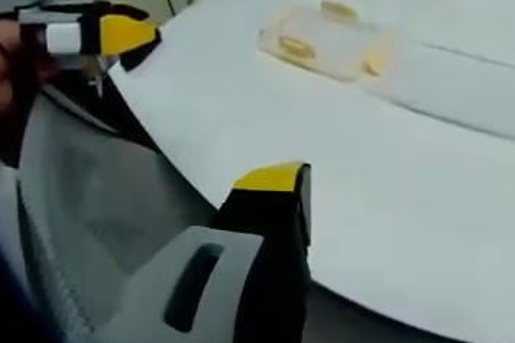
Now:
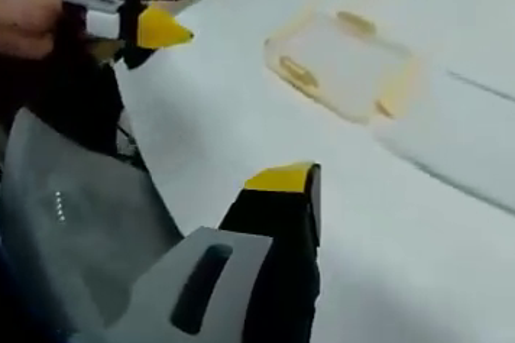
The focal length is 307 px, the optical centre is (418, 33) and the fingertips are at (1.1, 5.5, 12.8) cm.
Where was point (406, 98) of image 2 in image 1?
[389, 62]
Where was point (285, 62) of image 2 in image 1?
[284, 41]
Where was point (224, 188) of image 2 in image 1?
[237, 150]
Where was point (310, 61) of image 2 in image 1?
[307, 38]
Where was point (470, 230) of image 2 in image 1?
[455, 149]
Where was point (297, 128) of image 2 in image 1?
[292, 94]
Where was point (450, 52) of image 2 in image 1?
[420, 27]
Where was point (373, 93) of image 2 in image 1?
[360, 59]
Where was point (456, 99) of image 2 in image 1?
[429, 59]
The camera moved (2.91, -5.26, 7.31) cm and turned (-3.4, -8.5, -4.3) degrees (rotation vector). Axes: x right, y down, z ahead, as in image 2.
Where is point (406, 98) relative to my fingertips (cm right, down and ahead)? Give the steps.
Same point in image 1: (389, 62)
Lens distortion: small
With the camera's turn undone = (389, 62) rotated by (3.4, 8.5, 4.3) degrees = (433, 43)
Disparity in y = 43 - 98 = -55 px
Pixels from centre = 43 - 33 = 10 px
Depth = (focal length × move down - pixels from centre × move ahead) / disparity = (307 × (-5.26) - 10 × 7.31) / (-55) = (-1614.82 - 73.1) / (-55) = -1687.92 / (-55) = 30.7 cm
Right of the camera = (x - centre x) × depth / focal length = (406 - 418) × 30.7 / 307 = -1.2 cm
Down from the camera = (y - centre y) × depth / focal length = (98 - 33) × 30.7 / 307 = 6.5 cm
Offset = (right, down, depth) - fingertips = (-1.2, 6.5, 30.7) - (1.1, 5.5, 12.8) = (-2.3, 1.0, 17.9) cm
If I closed now, would that point be between the fingertips? no
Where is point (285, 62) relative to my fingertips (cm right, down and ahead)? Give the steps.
Same point in image 1: (284, 41)
Lens distortion: small
With the camera's turn undone = (284, 41) rotated by (3.4, 8.5, 4.3) degrees = (336, 15)
Disparity in x = 336 - 285 = 51 px
Pixels from centre = 336 - 418 = -82 px
Depth = (focal length × move right - pixels from centre × move ahead) / disparity = (307 × 2.91 - (-82) × 7.31) / 51 = (893.37 - (-599.42)) / 51 = 1492.79 / 51 = 29.3 cm
Right of the camera ≈ -13.6 cm
Down from the camera ≈ 3.1 cm
Offset = (right, down, depth) - fingertips = (-13.6, 3.1, 29.3) - (1.1, 5.5, 12.8) = (-14.7, -2.4, 16.5) cm
If I closed now, would that point be between the fingertips? no
